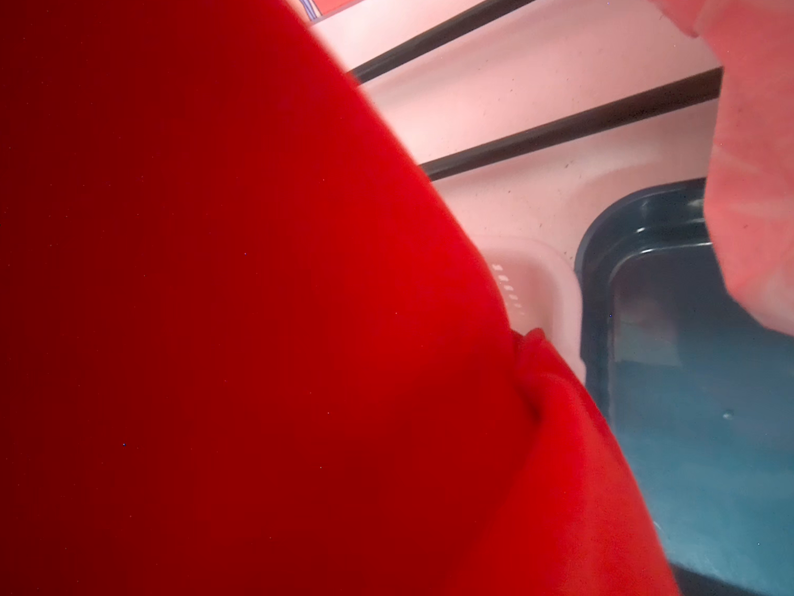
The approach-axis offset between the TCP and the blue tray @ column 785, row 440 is 8.6 cm.
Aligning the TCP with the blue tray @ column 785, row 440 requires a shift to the right.
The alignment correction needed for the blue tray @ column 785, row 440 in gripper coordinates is 21.0 cm right and 8.3 cm down.
